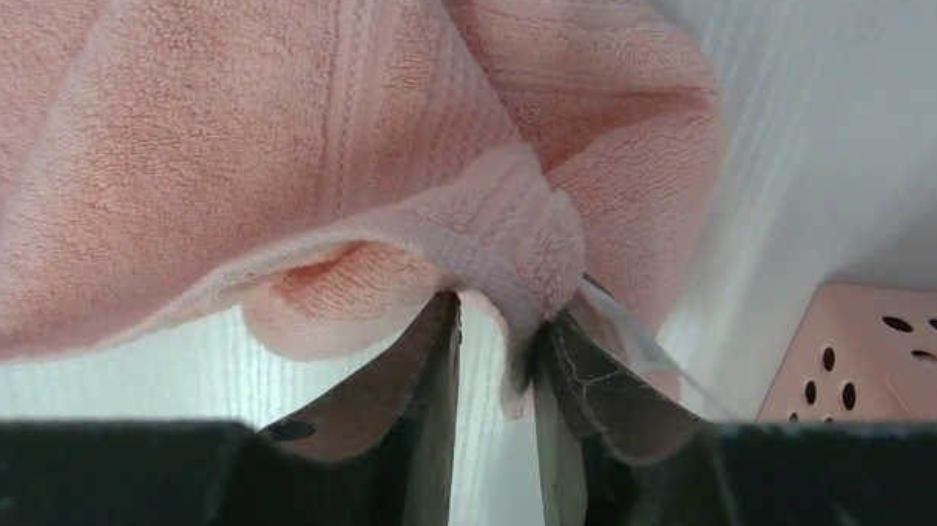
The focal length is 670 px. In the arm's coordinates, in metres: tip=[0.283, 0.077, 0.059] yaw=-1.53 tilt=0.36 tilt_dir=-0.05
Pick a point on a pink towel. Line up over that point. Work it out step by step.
Pink towel: at (300, 85)
Spot straight below the gripper: (492, 302)
Gap right in the picture ~ -0.043 m
Gap up in the picture ~ 0.040 m
Picture right, in the arm's axes = (cos(yaw), sin(yaw)) = (cos(-1.53), sin(-1.53)) = (0.041, -0.999)
Picture up, in the arm's axes = (-sin(yaw), cos(yaw)) = (0.999, 0.041)
Move = gap right * picture right + gap up * picture up = -0.043 * (0.041, -0.999) + 0.040 * (0.999, 0.041) = (0.038, 0.045) m
Target = tip + move = (0.283, 0.077) + (0.038, 0.045) = (0.321, 0.122) m
Length of the move = sqrt(0.038**2 + 0.045**2) = 0.059 m
Lined up already (within 0.02 m)? 0.059 >= 0.02, so no
